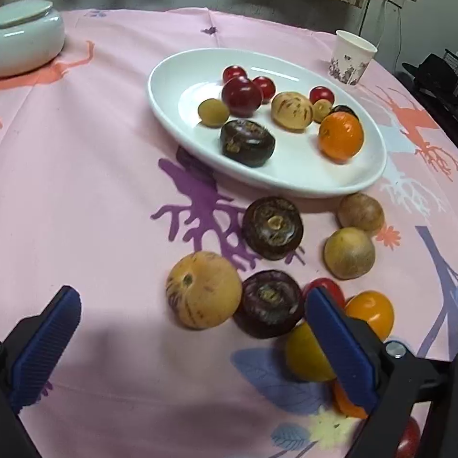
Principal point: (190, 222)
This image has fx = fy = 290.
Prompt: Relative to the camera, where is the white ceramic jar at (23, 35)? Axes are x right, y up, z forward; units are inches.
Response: [-8.2, 8.4, 10.8]

